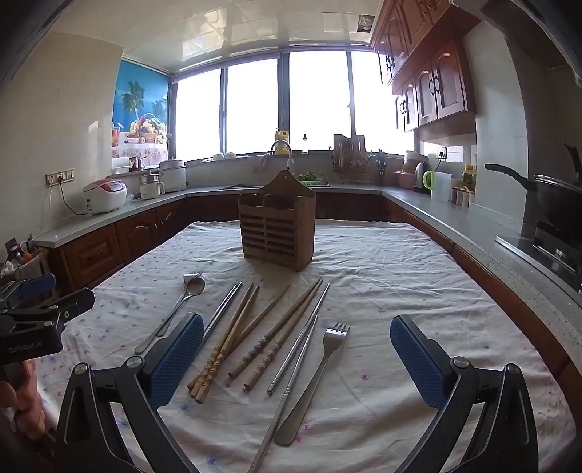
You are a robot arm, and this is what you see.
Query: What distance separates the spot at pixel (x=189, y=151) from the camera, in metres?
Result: 2.152
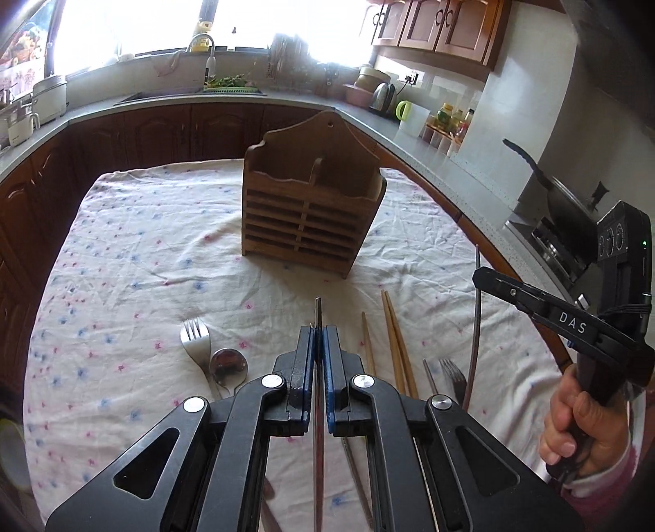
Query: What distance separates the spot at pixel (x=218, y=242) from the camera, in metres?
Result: 0.321
